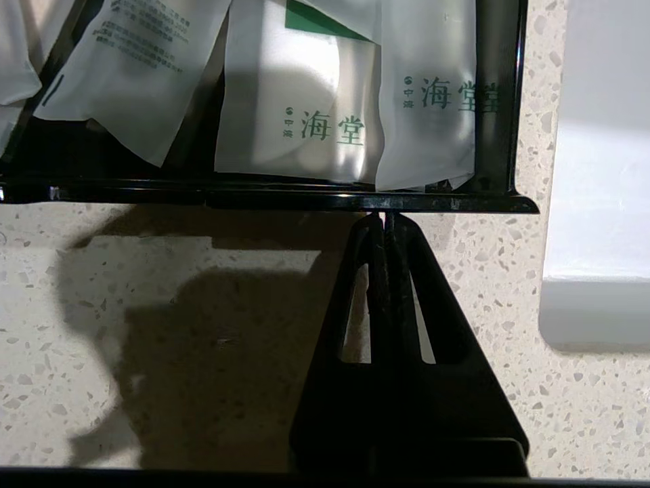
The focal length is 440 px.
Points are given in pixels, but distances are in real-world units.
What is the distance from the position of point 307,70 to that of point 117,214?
8.5 centimetres

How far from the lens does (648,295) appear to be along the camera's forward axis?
284 millimetres

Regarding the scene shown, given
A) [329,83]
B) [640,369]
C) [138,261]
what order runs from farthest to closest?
[640,369]
[138,261]
[329,83]

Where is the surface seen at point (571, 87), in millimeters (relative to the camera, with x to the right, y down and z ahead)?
(182, -116, 315)

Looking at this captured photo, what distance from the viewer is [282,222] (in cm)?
16.4

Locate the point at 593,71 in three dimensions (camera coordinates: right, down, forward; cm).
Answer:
(20.0, -12.8, 31.6)

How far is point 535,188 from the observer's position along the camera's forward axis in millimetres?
171

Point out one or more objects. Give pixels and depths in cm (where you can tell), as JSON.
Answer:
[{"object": "sachets", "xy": [299, 102], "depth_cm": 12.8}, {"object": "drawer", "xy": [265, 199]}]

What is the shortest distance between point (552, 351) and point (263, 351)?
120 millimetres

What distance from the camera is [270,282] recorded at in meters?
0.166

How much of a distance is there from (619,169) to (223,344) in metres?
0.316

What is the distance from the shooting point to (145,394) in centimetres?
16.7

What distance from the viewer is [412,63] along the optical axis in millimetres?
127

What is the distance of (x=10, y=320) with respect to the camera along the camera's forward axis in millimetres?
160

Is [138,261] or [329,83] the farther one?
[138,261]

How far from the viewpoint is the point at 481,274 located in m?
0.173

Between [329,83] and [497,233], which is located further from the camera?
[497,233]
